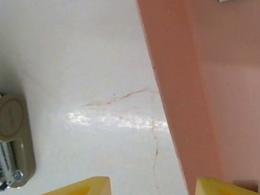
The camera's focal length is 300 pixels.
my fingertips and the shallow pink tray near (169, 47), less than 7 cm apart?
yes
